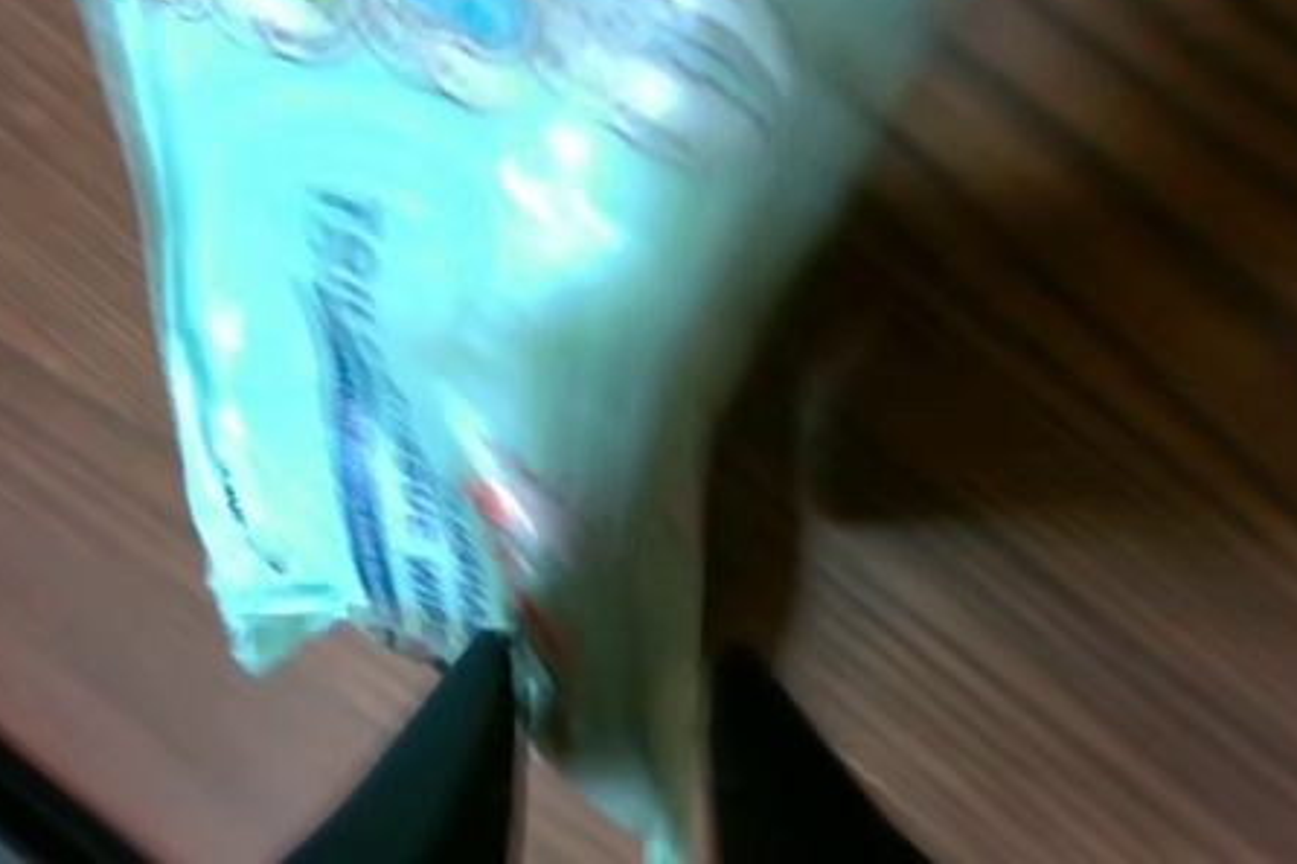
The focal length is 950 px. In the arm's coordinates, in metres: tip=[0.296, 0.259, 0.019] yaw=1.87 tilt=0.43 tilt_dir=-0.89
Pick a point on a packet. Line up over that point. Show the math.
Packet: pixel (504, 48)
Spot straight below the gripper: (706, 518)
Error right in the image ≈ -0.010 m
Error up in the image ≈ 0.062 m
Image right, in the arm's axes = (cos(yaw), sin(yaw)) = (cos(1.87), sin(1.87)) = (-0.295, 0.956)
Image up, in the arm's axes = (-sin(yaw), cos(yaw)) = (-0.956, -0.295)
Move = error right · image right + error up · image up = -0.010 · (-0.295, 0.956) + 0.062 · (-0.956, -0.295) = (-0.056, -0.028) m
Target = tip + move = (0.296, 0.259) + (-0.056, -0.028) = (0.240, 0.231) m
Length of the move = √((-0.056)² + (-0.028)²) = 0.063 m
Lined up before the move (within 0.02 m)? 0.063 ≥ 0.02, so no
